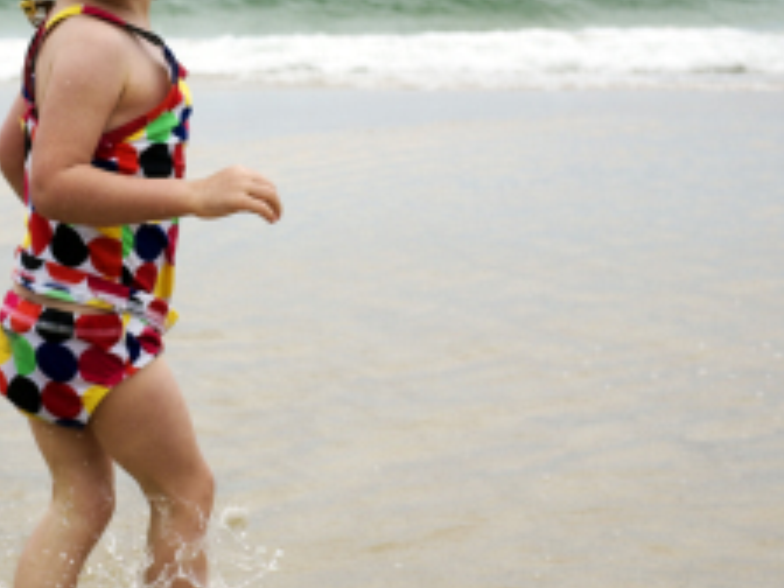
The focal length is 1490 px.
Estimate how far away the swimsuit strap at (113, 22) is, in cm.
223.0
